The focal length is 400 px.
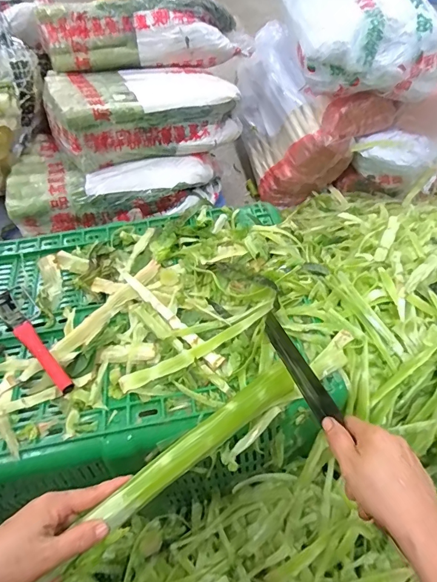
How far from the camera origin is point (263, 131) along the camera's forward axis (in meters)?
1.227

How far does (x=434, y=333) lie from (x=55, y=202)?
31.67 inches

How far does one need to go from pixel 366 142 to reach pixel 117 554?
107.0 centimetres

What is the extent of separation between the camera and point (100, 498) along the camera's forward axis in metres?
0.407

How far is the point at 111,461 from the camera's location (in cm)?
51.3

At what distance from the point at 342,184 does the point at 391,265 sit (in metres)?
0.628

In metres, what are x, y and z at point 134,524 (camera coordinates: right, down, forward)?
(-0.136, 0.373, 0.695)

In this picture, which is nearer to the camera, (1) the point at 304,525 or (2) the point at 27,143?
(1) the point at 304,525

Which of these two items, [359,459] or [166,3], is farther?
[166,3]

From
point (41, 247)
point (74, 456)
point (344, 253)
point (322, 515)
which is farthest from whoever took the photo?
point (344, 253)

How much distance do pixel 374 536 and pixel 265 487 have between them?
15.8 centimetres

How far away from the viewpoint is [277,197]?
1.241m

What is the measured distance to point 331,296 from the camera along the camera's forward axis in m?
0.609

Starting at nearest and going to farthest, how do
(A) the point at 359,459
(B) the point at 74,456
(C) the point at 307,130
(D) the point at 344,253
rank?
(A) the point at 359,459 < (B) the point at 74,456 < (D) the point at 344,253 < (C) the point at 307,130

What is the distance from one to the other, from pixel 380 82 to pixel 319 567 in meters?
0.950

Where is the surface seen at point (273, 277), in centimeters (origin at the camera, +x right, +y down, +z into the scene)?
(8.1, -2.1, 58.4)

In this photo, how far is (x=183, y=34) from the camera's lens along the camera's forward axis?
946mm

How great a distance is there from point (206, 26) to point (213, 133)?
268 mm

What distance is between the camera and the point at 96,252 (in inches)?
26.89

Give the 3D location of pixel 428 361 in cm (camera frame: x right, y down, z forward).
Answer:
(28.3, 9.3, 54.7)

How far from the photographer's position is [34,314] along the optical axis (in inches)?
24.35

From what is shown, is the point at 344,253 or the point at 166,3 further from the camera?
the point at 166,3

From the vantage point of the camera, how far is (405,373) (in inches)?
21.43
